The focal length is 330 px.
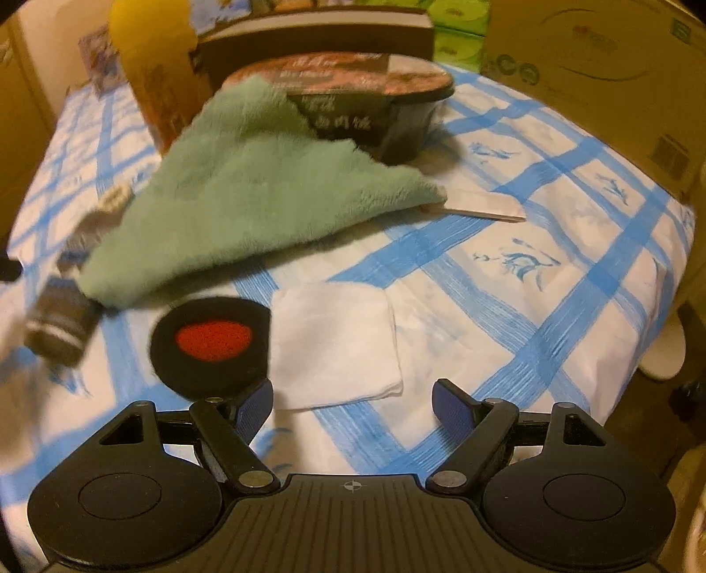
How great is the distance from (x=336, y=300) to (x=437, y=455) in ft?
0.360

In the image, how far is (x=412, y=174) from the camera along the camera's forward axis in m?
0.222

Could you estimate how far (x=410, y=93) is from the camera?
0.207 metres

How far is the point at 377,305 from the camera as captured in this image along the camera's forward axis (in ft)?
0.672

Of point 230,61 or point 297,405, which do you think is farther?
point 230,61

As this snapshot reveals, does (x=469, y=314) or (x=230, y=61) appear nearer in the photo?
(x=469, y=314)

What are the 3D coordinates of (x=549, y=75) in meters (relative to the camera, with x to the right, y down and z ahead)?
(0.304, -0.355, 0.348)

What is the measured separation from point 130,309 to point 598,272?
36.7 cm

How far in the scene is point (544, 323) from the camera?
0.190 metres

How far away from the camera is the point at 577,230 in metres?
0.238

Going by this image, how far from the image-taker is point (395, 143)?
0.857 ft

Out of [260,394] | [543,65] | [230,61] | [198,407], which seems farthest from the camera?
[543,65]

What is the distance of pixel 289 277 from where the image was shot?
0.722 feet

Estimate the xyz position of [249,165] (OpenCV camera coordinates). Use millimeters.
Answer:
(-78, -105, 225)

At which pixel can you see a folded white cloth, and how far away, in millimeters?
(336, 344), 191 millimeters

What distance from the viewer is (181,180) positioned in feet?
0.716

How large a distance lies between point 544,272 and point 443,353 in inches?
4.22

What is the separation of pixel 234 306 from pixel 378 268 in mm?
98
